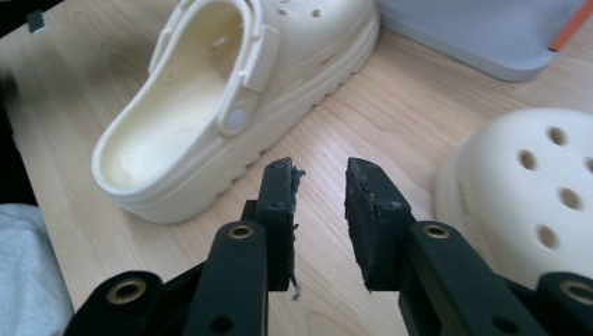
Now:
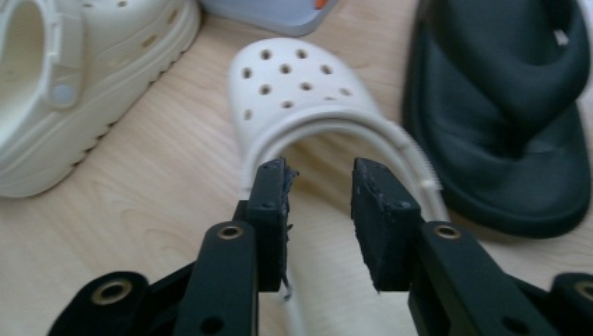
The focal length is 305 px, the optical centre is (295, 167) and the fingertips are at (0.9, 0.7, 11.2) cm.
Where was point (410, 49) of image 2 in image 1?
out of view
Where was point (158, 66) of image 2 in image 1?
[326, 88]
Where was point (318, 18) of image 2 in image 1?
[548, 64]
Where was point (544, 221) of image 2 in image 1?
out of view
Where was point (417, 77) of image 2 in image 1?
out of view
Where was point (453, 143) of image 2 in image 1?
out of view
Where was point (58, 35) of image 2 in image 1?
[255, 52]
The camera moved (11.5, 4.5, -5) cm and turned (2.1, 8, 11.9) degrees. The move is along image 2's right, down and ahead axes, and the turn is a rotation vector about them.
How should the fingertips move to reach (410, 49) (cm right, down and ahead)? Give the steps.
In image 1: out of view, so can't triangulate
Estimated depth ≈ 25.6 cm
Right of the camera = (x - centre x) · depth / focal length = (410 - 295) · 25.6 / 305 = 9.7 cm
Down from the camera = (y - centre y) · depth / focal length = (49 - 167) · 25.6 / 305 = -9.9 cm
Offset = (right, down, depth) - fingertips = (9.7, -9.9, 25.6) - (0.9, 0.7, 11.2) = (8.8, -10.6, 14.4) cm
If I closed now, would that point be between the fingertips? no
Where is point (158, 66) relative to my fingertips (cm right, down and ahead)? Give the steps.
In image 1: (326, 88)
Lens distortion: small
With the camera's turn undone = (326, 88) rotated by (-2.1, -8, -11.9) degrees = (268, 100)
Disparity in x = 268 - 158 = 110 px
Pixels from centre = 268 - 295 = -27 px
Depth = (focal length · move right - pixels from centre · move ahead) / disparity = (305 · 11.5 - (-27) · (-5)) / 110 = (3507.5 - 135) / 110 = 3372.5 / 110 = 30.7 cm
Right of the camera ≈ -13.9 cm
Down from the camera ≈ -10.3 cm
Offset = (right, down, depth) - fingertips = (-13.9, -10.3, 30.7) - (0.9, 0.7, 11.2) = (-14.8, -11.0, 19.5) cm
If I closed now, would that point be between the fingertips? no
